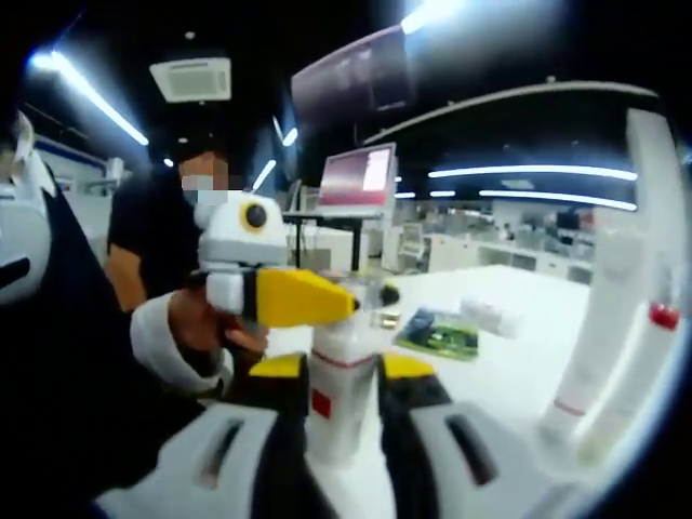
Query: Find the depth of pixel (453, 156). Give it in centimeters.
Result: 420.6 centimeters from the camera.
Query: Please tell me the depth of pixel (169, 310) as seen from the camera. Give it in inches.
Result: The depth is 6.9 inches.
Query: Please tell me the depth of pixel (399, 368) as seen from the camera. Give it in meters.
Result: Pixel (399, 368) sits about 0.091 meters away.
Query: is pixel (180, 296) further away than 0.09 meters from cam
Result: yes
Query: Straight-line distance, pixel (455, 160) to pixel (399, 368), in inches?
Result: Somewhere around 211.1 inches.
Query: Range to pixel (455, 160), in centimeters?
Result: That's 430.7 centimeters.
